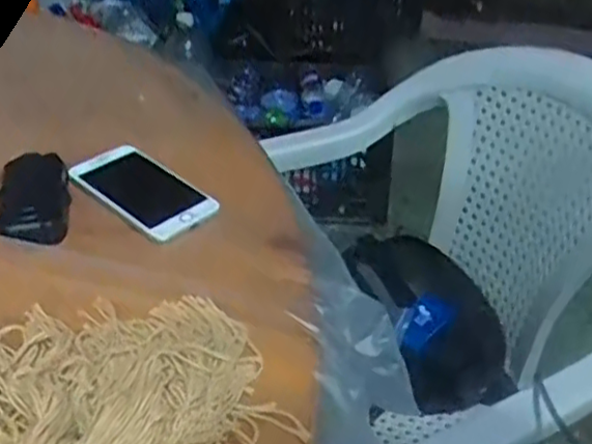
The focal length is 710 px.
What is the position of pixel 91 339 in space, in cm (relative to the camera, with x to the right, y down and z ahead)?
(-12.9, 7.5, 45.7)

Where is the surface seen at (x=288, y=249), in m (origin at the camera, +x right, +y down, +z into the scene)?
(-0.005, 0.021, 0.551)

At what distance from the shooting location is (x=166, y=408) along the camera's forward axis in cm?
39.8

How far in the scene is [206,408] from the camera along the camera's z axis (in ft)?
1.333

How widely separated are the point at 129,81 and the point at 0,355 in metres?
0.348

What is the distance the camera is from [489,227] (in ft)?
2.983

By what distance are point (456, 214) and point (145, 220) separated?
498mm

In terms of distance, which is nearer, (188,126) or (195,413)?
(195,413)

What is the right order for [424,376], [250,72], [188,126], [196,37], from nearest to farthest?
[188,126] < [424,376] < [250,72] < [196,37]

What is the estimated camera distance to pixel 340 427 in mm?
428

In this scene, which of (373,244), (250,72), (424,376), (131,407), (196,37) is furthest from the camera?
(196,37)

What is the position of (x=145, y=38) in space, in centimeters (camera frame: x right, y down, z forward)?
(-40.2, -49.0, 192.4)

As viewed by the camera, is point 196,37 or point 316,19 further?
point 196,37

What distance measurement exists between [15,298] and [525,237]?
602 mm

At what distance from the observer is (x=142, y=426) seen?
1.261ft

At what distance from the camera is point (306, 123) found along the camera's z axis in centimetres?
155.9

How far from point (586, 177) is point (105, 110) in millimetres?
522

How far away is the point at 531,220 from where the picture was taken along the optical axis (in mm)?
857

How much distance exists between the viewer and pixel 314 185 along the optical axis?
161.4 centimetres

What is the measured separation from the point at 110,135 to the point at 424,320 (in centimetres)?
48.5

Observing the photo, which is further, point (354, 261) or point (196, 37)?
point (196, 37)

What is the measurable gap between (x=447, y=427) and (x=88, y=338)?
1.806 ft

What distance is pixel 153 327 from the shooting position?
1.546 ft
